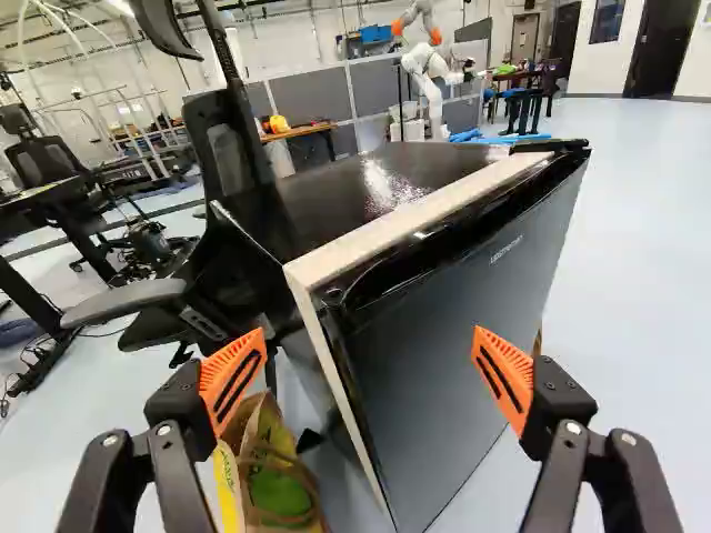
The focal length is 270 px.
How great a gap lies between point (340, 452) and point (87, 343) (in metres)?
1.723

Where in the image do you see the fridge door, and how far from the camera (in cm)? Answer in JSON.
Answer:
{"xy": [443, 355], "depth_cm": 31.6}

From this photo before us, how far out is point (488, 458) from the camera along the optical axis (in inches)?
29.65

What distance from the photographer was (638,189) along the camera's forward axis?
1.953 m

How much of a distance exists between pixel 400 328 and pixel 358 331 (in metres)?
0.049

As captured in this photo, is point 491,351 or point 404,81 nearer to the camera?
point 491,351

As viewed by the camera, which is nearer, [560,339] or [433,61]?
[560,339]

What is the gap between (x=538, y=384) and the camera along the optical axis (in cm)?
12.1

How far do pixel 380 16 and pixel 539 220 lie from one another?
8.095m

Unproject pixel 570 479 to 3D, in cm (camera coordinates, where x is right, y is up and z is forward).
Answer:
(6.8, -6.7, 8.6)

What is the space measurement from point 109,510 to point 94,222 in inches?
118.87

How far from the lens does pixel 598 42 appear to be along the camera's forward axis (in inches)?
212.20

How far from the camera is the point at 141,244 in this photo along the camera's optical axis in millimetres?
1813

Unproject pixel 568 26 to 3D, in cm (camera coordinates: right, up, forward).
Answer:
(462.7, 582.8, 581.1)

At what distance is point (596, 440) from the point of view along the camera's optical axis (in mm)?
104

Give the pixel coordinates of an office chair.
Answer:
[221,245]

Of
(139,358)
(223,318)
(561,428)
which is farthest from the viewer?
(139,358)

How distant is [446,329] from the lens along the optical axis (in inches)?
11.50

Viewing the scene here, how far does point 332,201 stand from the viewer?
1.136 feet
